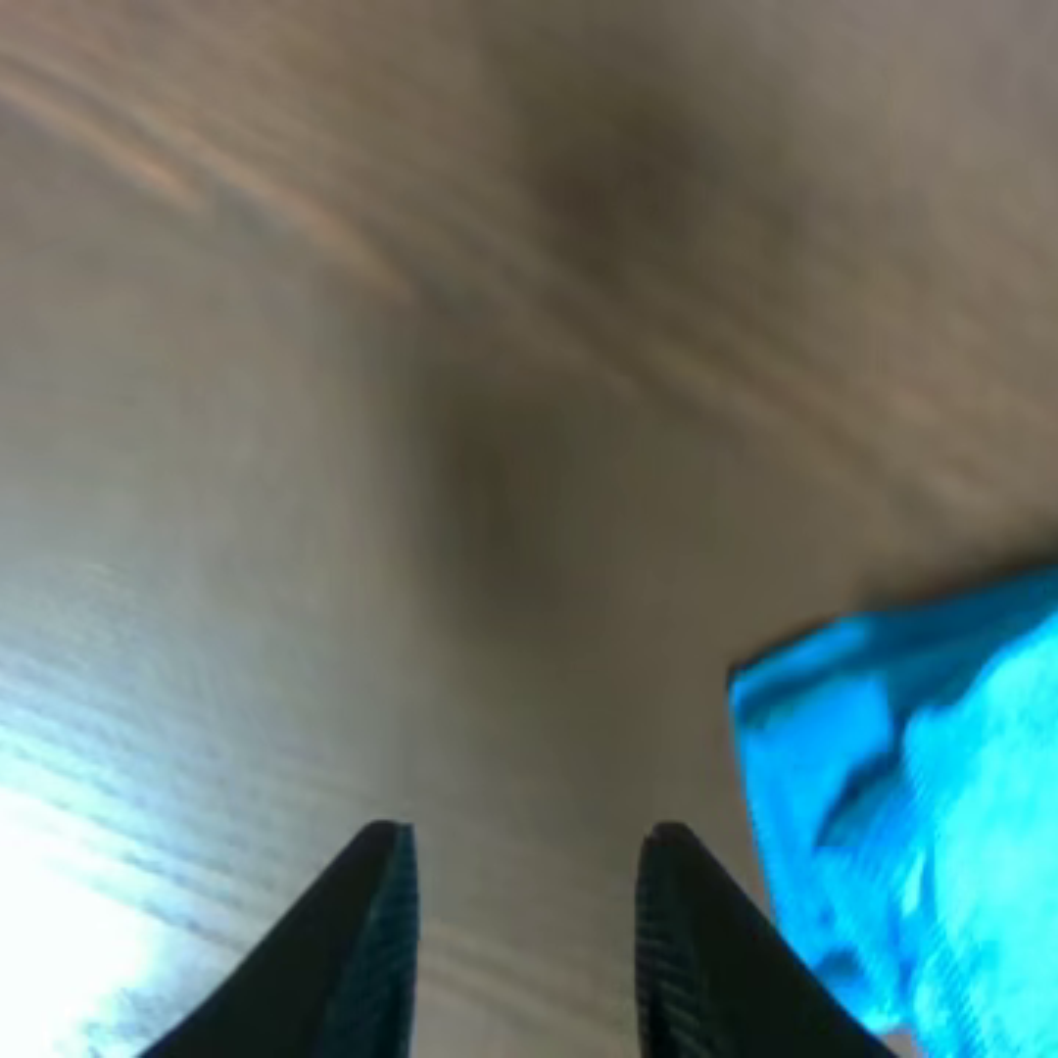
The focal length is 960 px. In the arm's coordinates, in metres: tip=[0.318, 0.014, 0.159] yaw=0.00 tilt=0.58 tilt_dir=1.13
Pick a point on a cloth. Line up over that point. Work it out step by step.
Cloth: pixel (1003, 794)
Spot straight below the gripper: (343, 692)
Offset right in the image ≈ 0.175 m
Offset up in the image ≈ -0.027 m
Image right, in the arm's axes = (cos(yaw), sin(yaw)) = (cos(0.00), sin(0.00)) = (1.000, 0.000)
Image up, in the arm's axes = (-sin(yaw), cos(yaw)) = (0.000, 1.000)
Move = offset right · image right + offset up · image up = 0.175 · (1.000, 0.000) + (-0.027) · (0.000, 1.000) = (0.175, -0.027) m
Target = tip + move = (0.318, 0.014) + (0.175, -0.027) = (0.493, -0.013) m
Distance to move = √(0.175² + (-0.027)²) = 0.177 m
Lined up before moving (within 0.02 m)? 0.177 ≥ 0.02, so no
